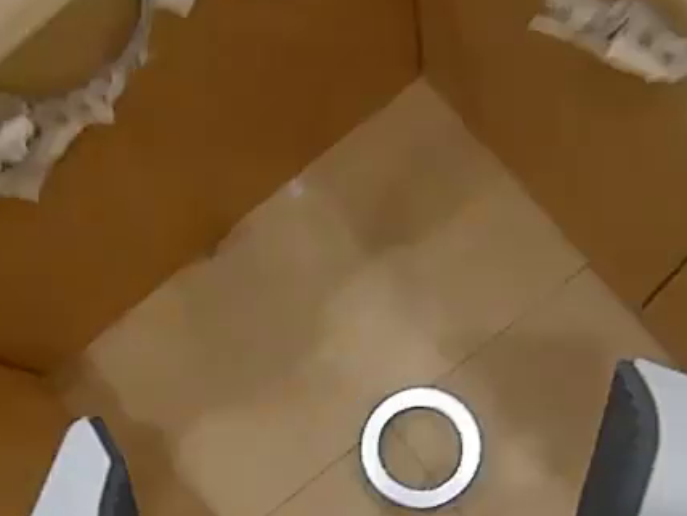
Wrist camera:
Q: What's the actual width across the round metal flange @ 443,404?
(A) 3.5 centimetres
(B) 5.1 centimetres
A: B
